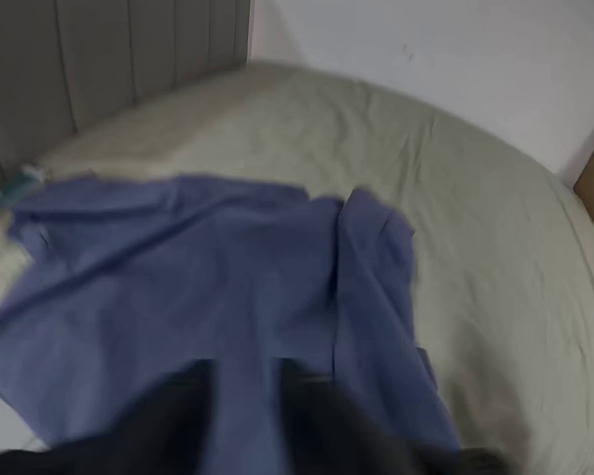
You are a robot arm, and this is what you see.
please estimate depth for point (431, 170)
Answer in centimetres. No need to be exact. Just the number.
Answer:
48
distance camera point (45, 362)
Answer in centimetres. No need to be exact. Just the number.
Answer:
13
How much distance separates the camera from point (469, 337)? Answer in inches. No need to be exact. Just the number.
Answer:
10
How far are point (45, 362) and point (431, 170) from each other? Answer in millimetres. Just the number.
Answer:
584
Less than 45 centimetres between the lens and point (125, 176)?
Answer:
yes
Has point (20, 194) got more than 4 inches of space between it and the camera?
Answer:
yes
